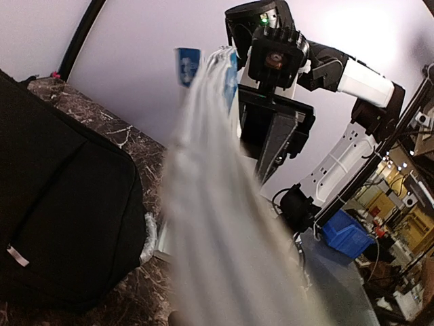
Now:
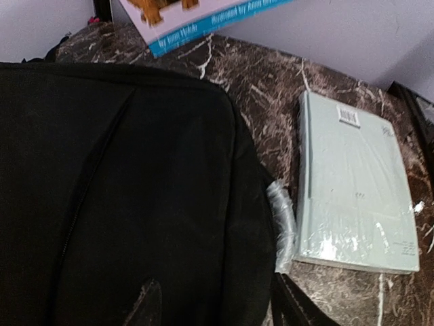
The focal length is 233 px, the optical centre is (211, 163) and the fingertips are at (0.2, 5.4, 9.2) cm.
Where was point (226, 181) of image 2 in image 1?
[126, 198]
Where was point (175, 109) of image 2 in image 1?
[106, 158]
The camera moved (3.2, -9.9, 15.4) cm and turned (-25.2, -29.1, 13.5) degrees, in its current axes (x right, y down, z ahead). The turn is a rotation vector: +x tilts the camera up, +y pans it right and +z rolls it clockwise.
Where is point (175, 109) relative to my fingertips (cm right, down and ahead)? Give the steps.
Same point in image 1: (106, 158)
Lens distortion: too large to triangulate
Depth ≈ 20.1 cm
Right of the camera ≈ -3.2 cm
Down from the camera ≈ -4.9 cm
From the fingertips = (right, down, depth) − fingertips = (-3.2, -4.9, 20.1) − (0.2, 5.4, 9.2) = (-3.4, -10.3, 10.9) cm
Would closing now pinch that exact spot? no
